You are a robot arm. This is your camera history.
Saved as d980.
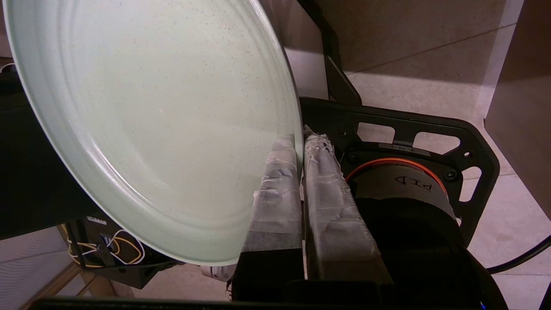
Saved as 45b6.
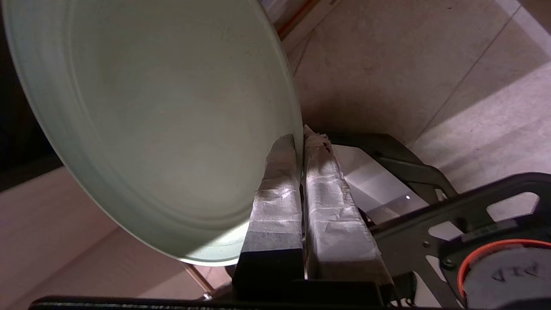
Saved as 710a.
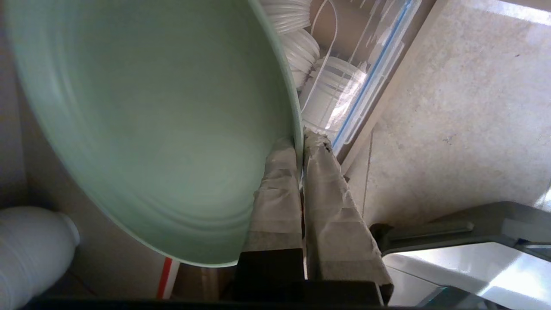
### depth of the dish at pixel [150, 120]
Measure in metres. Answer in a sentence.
The distance between the camera and the dish at pixel [150, 120] comes out to 0.189 m.

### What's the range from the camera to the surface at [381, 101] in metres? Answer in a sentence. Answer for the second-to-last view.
The surface at [381, 101] has a depth from the camera of 0.666 m.

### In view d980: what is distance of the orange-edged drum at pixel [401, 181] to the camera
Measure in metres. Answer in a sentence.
The z-distance from the camera to the orange-edged drum at pixel [401, 181] is 0.207 m.

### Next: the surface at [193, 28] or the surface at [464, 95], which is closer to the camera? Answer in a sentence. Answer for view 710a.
The surface at [193, 28] and the surface at [464, 95] differ in depth, and the closer of them is the surface at [193, 28].

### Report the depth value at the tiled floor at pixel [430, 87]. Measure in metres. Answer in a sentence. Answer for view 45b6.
The camera is separated from the tiled floor at pixel [430, 87] by 0.614 m.

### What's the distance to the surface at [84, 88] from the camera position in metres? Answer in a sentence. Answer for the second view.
The picture puts the surface at [84, 88] at a depth of 0.183 m.

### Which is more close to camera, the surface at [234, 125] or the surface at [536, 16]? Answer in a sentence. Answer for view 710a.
Of the surface at [234, 125] and the surface at [536, 16], the camera is closer to the surface at [234, 125].

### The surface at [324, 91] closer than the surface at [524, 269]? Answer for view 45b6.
No

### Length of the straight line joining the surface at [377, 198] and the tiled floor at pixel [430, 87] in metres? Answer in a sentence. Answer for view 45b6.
The distance from the surface at [377, 198] to the tiled floor at pixel [430, 87] is 0.305 m.

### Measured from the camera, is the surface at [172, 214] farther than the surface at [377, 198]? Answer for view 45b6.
No

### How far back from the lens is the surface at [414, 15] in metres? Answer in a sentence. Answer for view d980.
Looking through the camera, the surface at [414, 15] is about 0.574 m away.

